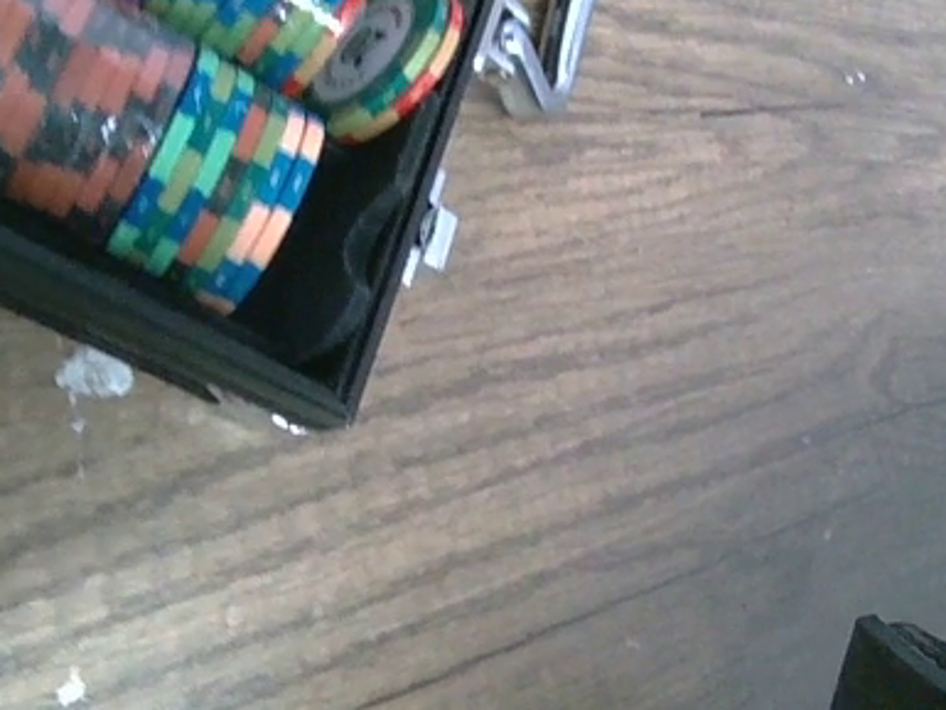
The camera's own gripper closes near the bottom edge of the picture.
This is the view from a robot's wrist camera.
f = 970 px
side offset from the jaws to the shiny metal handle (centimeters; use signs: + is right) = 3
